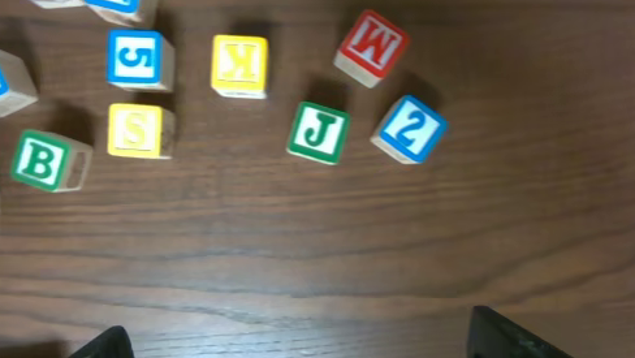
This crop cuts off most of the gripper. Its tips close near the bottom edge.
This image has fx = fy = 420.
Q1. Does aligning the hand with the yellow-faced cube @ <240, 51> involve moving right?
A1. no

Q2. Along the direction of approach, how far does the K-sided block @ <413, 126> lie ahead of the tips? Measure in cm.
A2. 16.6

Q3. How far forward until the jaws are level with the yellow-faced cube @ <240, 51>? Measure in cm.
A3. 18.1

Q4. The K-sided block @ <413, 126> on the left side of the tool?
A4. no

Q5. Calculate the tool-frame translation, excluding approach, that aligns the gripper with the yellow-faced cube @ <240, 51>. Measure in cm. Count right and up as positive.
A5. -2.7, 4.7

